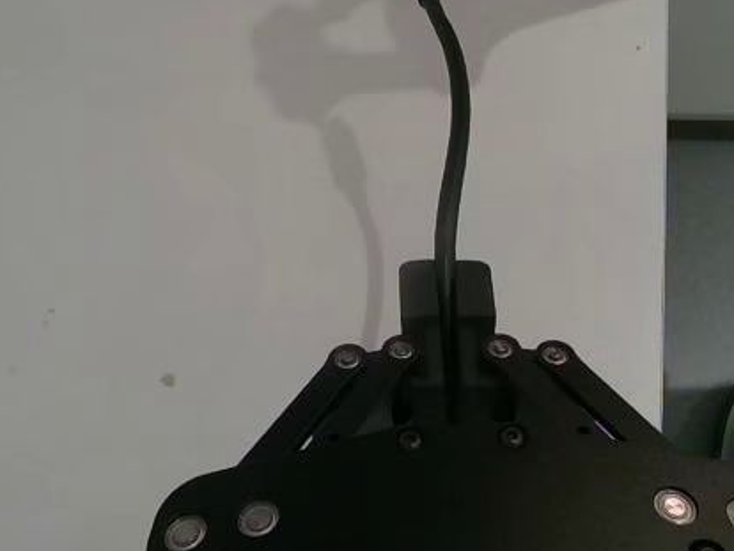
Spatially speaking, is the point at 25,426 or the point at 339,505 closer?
the point at 339,505

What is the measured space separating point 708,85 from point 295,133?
90.7 cm

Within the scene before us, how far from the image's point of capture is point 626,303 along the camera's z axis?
0.857ft

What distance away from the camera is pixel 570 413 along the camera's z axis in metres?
0.137

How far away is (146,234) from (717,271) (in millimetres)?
988

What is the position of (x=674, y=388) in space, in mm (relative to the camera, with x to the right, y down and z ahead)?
(438, 162, 968)

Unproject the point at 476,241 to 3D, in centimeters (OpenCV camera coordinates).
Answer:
(4.4, -1.4, 28.0)

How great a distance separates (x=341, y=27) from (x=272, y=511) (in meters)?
0.299

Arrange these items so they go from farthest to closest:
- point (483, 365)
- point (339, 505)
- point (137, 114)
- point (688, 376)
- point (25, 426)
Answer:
point (688, 376) → point (137, 114) → point (25, 426) → point (483, 365) → point (339, 505)

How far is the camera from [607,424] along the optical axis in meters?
0.135

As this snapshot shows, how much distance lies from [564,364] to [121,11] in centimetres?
33.1

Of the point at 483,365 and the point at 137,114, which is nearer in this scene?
the point at 483,365

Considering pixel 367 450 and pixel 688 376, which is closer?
pixel 367 450

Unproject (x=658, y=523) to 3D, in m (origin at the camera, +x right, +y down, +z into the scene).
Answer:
(0.043, 0.037, 0.102)

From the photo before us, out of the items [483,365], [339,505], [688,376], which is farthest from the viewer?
[688,376]

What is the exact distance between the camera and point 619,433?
13.2 centimetres

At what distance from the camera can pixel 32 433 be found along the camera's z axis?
25.5 centimetres

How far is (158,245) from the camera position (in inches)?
11.52

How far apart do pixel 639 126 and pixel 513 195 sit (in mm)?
73

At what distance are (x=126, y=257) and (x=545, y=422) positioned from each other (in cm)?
20.8

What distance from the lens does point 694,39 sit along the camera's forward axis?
935 mm

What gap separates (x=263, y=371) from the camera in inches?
10.17

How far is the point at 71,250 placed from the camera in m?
0.295
